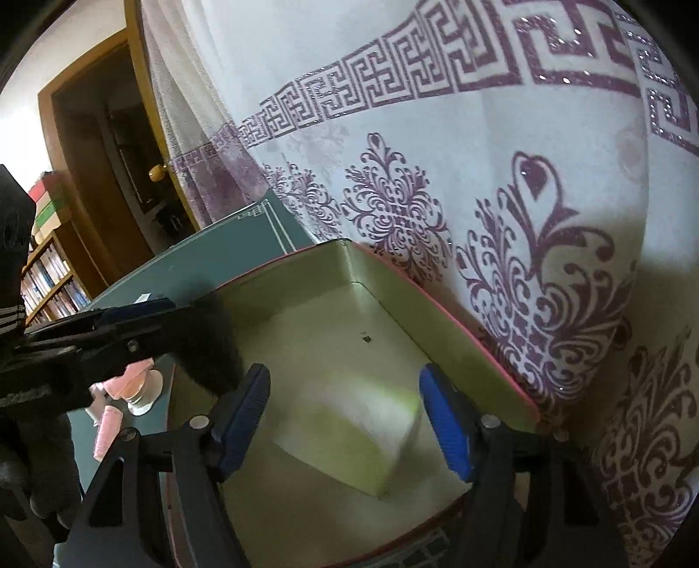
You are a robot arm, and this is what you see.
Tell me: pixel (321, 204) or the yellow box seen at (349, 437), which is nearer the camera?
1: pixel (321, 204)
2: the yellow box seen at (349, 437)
2
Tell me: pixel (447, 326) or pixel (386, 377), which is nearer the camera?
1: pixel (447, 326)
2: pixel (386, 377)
1
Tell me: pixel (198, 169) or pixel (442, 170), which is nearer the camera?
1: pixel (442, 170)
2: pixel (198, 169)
1
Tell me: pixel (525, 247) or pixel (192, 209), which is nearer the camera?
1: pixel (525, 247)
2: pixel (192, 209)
1
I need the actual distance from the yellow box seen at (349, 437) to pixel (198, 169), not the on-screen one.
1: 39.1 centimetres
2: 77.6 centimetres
2
